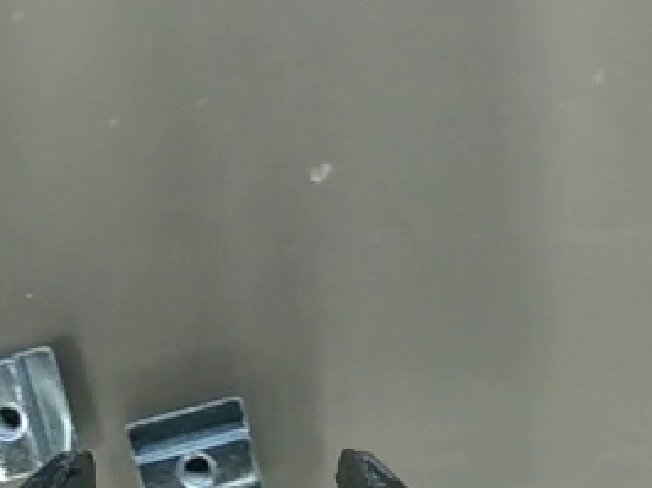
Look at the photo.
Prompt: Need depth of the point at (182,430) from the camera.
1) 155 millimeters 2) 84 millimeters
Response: 1)

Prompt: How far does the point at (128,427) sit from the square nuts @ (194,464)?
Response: 13 millimeters

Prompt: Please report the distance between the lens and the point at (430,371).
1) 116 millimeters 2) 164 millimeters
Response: 2)

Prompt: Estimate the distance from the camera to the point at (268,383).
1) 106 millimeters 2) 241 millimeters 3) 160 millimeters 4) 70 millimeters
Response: 3)

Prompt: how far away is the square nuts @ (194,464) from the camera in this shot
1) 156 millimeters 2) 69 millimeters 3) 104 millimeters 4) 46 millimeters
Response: 1)

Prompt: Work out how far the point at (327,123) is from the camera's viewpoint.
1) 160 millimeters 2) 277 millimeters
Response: 1)

